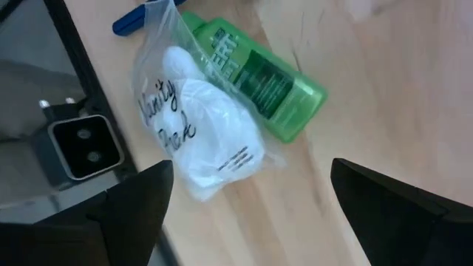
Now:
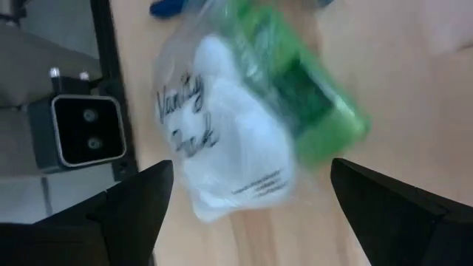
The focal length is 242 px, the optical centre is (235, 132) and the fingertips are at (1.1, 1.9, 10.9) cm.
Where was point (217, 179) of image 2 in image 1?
[202, 163]
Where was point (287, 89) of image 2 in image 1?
[250, 80]
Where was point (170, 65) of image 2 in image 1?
[144, 75]
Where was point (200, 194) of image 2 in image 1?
[192, 179]
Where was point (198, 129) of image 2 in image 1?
[178, 125]
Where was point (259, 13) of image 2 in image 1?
[213, 26]
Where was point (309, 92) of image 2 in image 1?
[271, 80]
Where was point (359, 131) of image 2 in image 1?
[319, 102]
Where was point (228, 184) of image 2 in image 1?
[212, 164]
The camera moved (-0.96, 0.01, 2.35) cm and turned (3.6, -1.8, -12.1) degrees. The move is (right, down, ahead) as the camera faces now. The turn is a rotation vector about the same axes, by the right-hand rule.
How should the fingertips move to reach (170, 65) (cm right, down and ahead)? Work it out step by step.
Same point in image 1: (144, 75)
Lens distortion: small
With the camera's turn undone = (144, 75) rotated by (-3.6, 1.8, 12.1) degrees = (166, 75)
Disparity in y = 75 - 65 = 10 px
Pixels from centre = 75 - 132 = -57 px
Depth = (focal length * move down - pixels from centre * move ahead) / disparity = (242 * 0.01 - (-57) * 2.35) / 10 = (2.42 - (-133.95)) / 10 = 136.37 / 10 = 13.6 cm
Right of the camera = (x - centre x) * depth / focal length = (170 - 235) * 13.6 / 242 = -3.7 cm
Down from the camera = (y - centre y) * depth / focal length = (65 - 132) * 13.6 / 242 = -3.8 cm
From the fingertips = (right, down, depth) - fingertips = (-3.7, -3.8, 13.6) - (1.1, 1.9, 10.9) = (-4.8, -5.7, 2.7) cm
Between the fingers? no
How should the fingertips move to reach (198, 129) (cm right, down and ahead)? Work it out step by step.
Same point in image 1: (178, 125)
Lens distortion: small
With the camera's turn undone = (178, 125) rotated by (-3.6, 1.8, 12.1) degrees = (187, 129)
Disparity in x = 187 - 198 = -11 px
Pixels from centre = 187 - 235 = -48 px
Depth = (focal length * move right - pixels from centre * move ahead) / disparity = (242 * (-0.96) - (-48) * 2.35) / (-11) = (-232.32 - (-112.8)) / (-11) = -119.52 / (-11) = 10.9 cm
Right of the camera = (x - centre x) * depth / focal length = (198 - 235) * 10.9 / 242 = -1.7 cm
Down from the camera = (y - centre y) * depth / focal length = (129 - 132) * 10.9 / 242 = -0.1 cm
From the fingertips = (right, down, depth) - fingertips = (-1.7, -0.1, 10.9) - (1.1, 1.9, 10.9) = (-2.8, -2.0, 0.0) cm
Between the fingers? no
